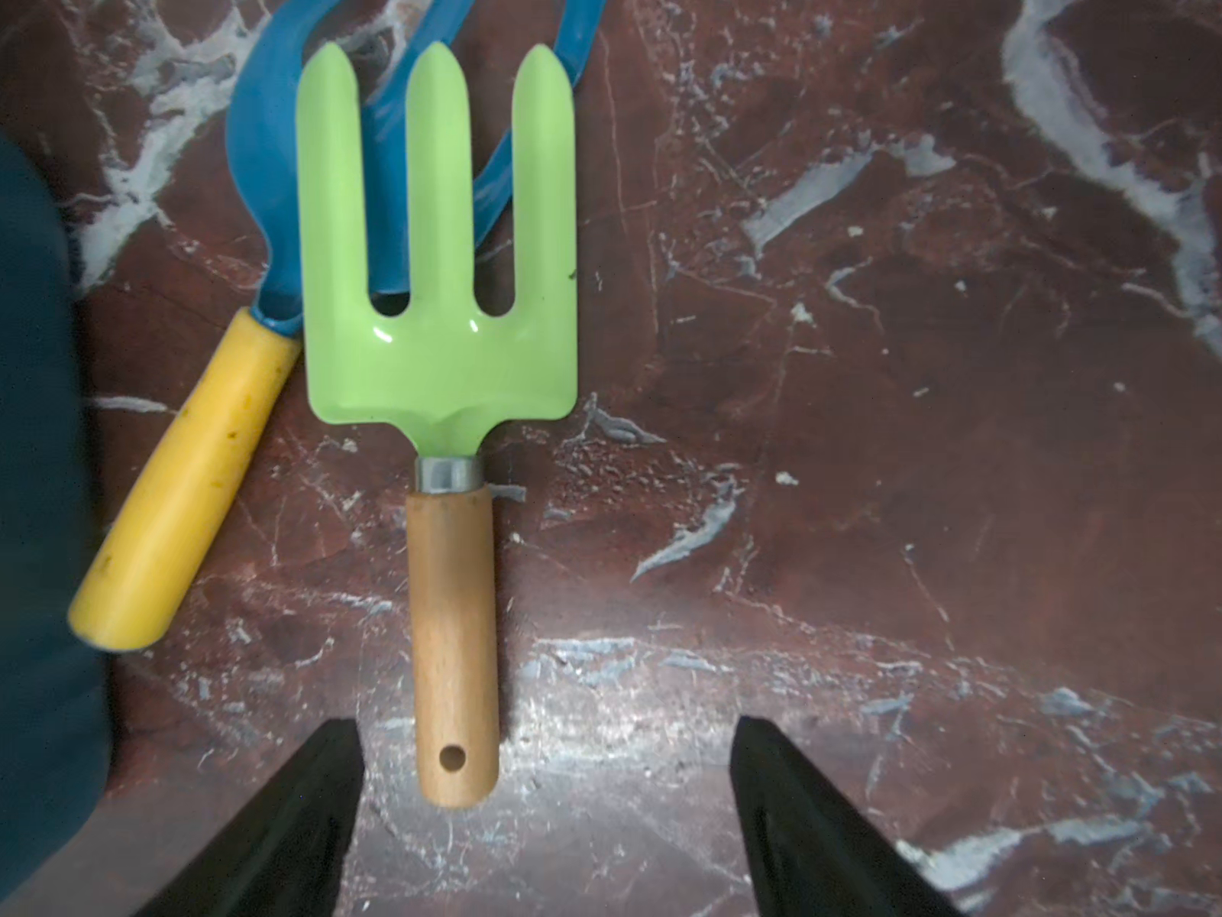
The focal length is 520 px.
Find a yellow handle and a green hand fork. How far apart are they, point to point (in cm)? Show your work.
Yellow handle: pixel (140, 575), depth ≈ 14.5 cm
Green hand fork: pixel (441, 371), depth ≈ 13.7 cm
Difference in the image plane ≈ 10.1 cm
Depth difference = 14.5 − 13.7 = 0.8 cm
Distance = √(difference in the image plane² + depth difference²) = √(10.1² + 0.8²) = 10.1 cm
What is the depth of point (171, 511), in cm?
14.3
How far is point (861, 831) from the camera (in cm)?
6.7
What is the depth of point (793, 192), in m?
0.13
